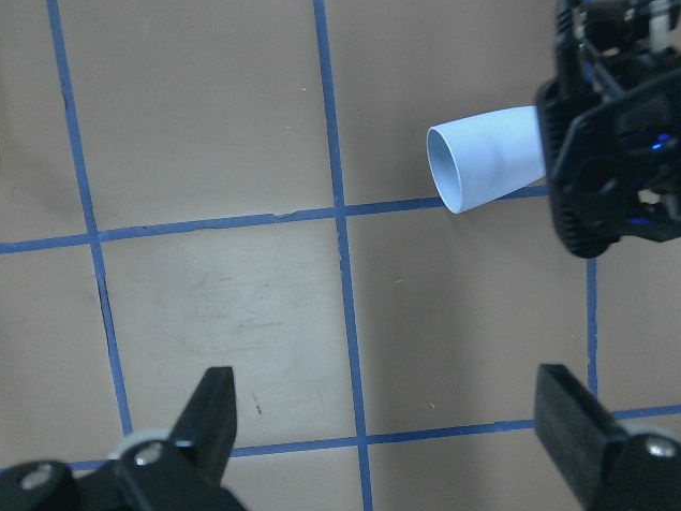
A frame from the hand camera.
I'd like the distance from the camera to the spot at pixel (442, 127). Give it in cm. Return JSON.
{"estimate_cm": 41.3}

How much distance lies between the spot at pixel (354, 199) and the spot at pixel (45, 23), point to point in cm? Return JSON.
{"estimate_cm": 32.3}

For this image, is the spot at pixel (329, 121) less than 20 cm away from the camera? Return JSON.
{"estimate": false}

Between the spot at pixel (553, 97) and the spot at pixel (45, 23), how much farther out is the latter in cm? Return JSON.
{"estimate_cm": 19.9}

